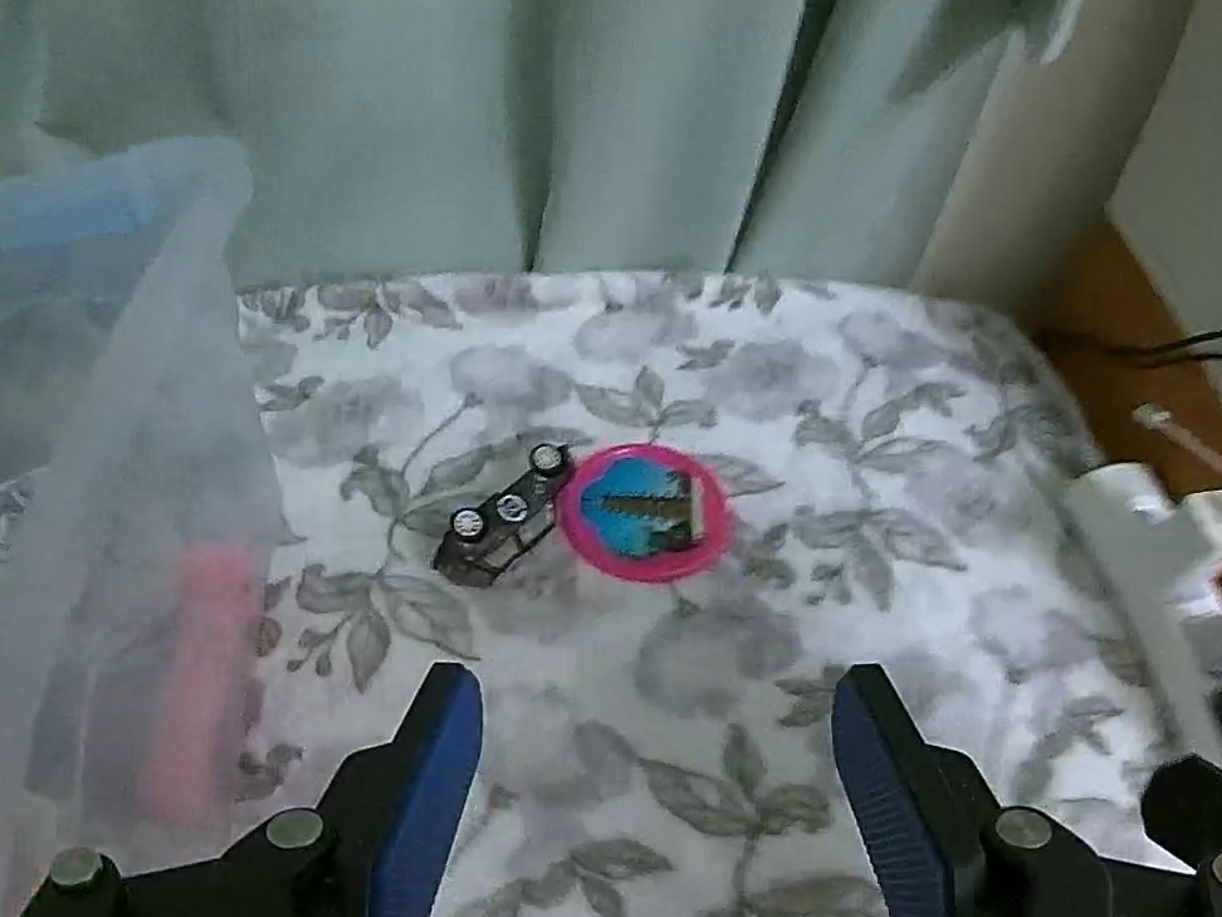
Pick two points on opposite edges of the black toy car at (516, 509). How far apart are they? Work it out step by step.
Physical span ~ 6.8 cm
Edges: (443, 574), (571, 461)
Apparent span = sqrt((571 - 443)**2 + (574 - 461)**2) = 171 px
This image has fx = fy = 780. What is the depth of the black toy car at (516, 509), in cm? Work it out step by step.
Depth = focal length * physical span / apparent span = 780 * 6.8 / 171 = 31.0 cm
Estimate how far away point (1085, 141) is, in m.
0.358
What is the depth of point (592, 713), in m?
0.272
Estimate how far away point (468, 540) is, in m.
0.281
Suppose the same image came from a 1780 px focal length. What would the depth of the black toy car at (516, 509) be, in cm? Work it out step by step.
Depth = focal length * physical span / apparent span = 1780 * 6.8 / 171 = 70.8 cm
